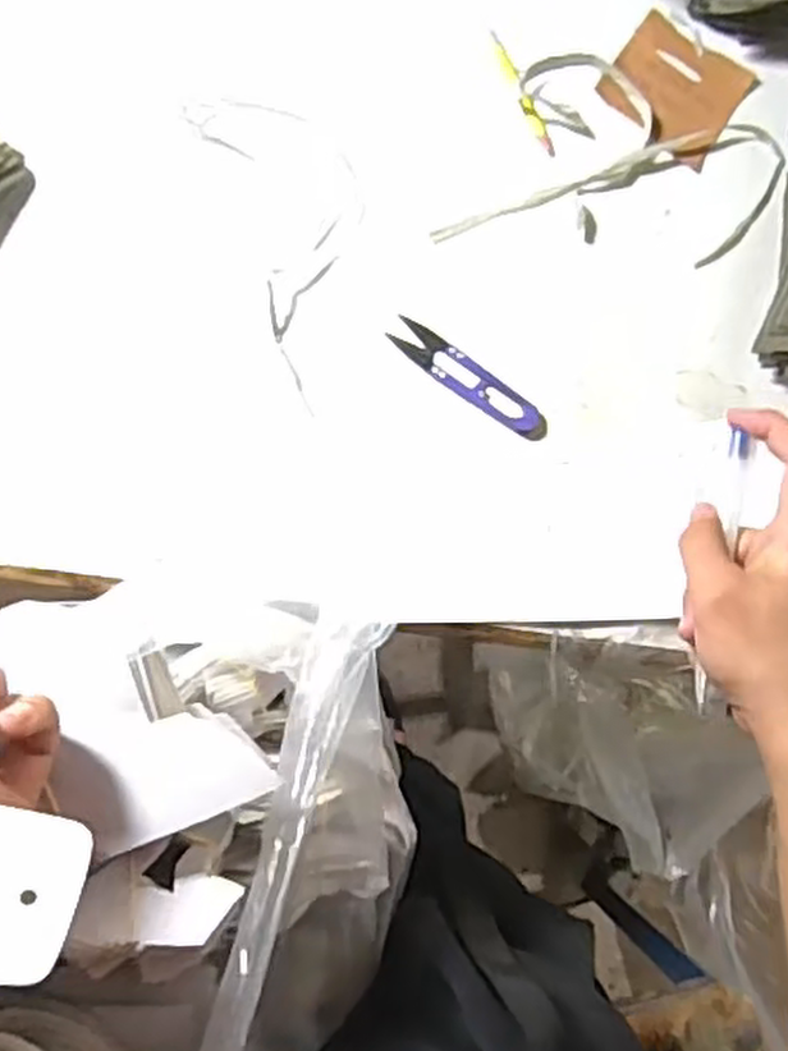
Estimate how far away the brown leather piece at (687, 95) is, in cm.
60.4
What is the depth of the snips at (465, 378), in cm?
56.6
